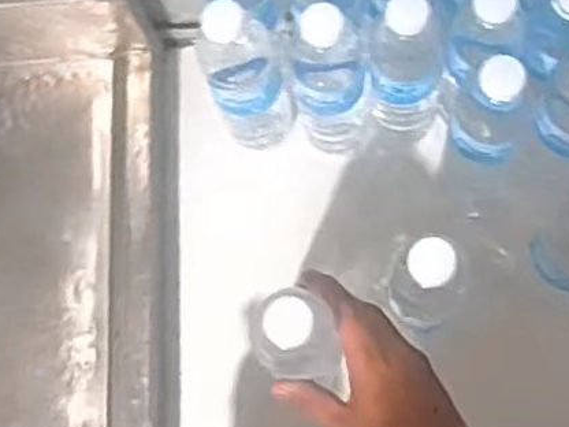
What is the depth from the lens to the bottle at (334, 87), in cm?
70.1
